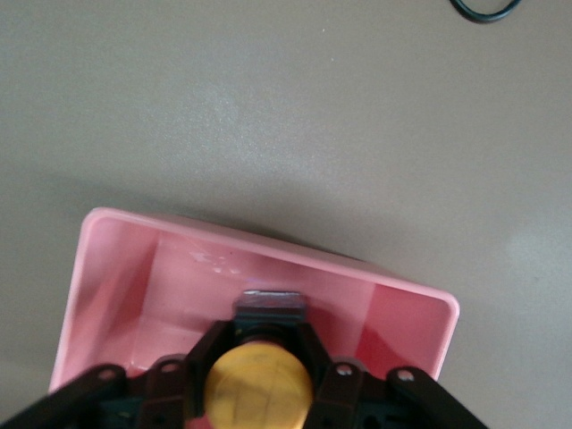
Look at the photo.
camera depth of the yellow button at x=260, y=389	11.9 centimetres
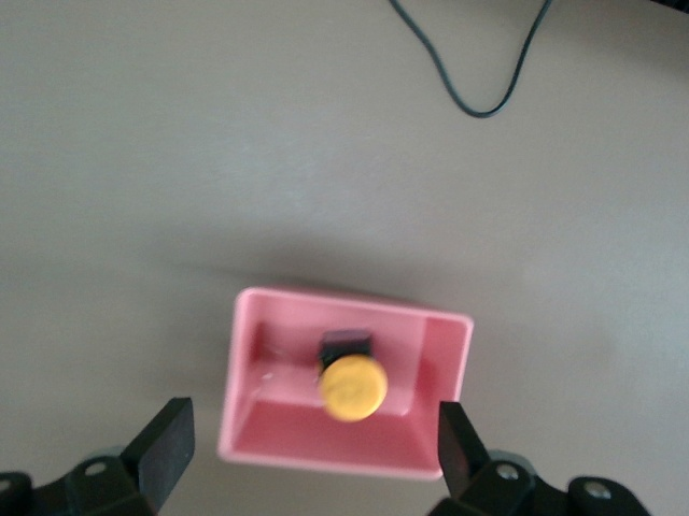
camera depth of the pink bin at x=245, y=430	28.3 centimetres
